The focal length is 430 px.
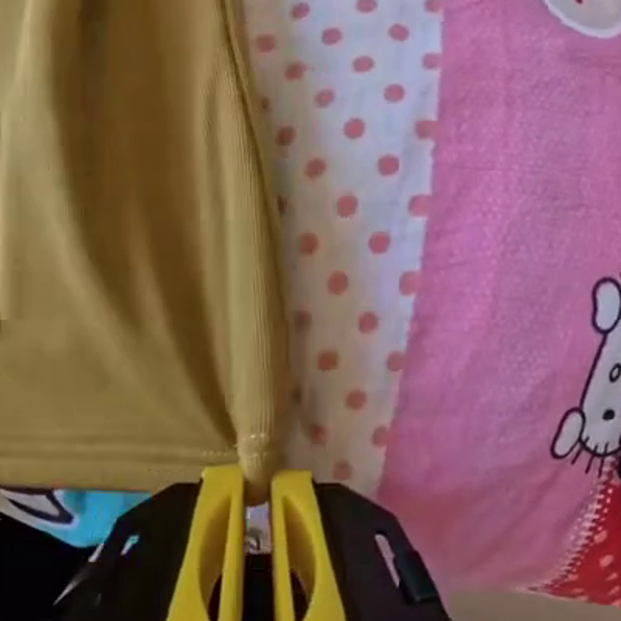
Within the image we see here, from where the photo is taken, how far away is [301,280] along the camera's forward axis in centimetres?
16.8

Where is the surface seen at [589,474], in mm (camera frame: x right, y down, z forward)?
(128, 61, 168)

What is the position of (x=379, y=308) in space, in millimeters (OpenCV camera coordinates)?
(25, -1, 164)

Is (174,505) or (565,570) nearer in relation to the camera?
(174,505)

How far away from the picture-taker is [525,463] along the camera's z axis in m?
0.16

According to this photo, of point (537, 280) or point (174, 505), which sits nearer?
point (174, 505)

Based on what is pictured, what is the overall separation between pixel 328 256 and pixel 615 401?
5.27 inches

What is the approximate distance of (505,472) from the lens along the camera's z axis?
0.539 ft

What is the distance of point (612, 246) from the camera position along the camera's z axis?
15.6 centimetres

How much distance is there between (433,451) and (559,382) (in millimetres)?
58

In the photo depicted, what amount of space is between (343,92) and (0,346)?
0.17 m

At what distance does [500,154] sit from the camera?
15.8 cm

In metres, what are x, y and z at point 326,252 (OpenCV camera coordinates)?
(0.006, -0.022, 0.167)

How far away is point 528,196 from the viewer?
157mm

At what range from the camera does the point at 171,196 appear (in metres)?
0.16

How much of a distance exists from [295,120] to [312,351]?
8.8 cm

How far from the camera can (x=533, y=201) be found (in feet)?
0.52

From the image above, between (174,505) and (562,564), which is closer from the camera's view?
(174,505)

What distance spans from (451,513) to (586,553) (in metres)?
0.09

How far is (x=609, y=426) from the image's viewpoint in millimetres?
166

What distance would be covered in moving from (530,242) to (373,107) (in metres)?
0.07
